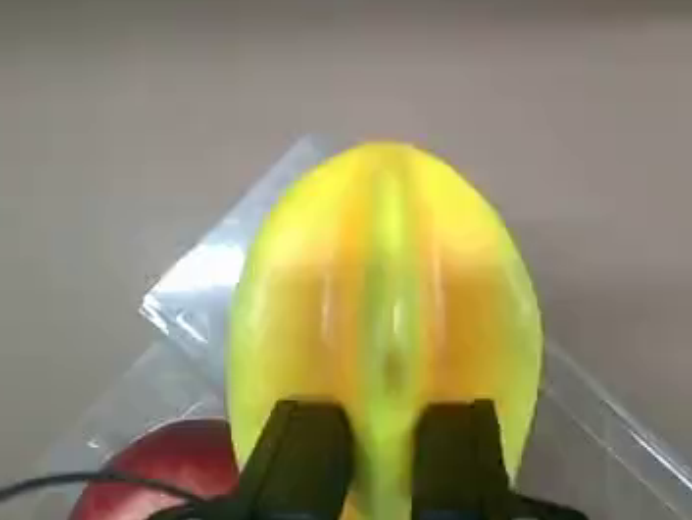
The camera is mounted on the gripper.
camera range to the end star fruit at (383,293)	14.9 centimetres
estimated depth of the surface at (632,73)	36.3 centimetres
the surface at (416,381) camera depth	14.5 centimetres
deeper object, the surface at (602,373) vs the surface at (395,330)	the surface at (602,373)
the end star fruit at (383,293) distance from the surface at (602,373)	24.9 centimetres
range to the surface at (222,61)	38.0 centimetres
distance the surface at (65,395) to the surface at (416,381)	28.2 centimetres
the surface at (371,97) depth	37.3 centimetres
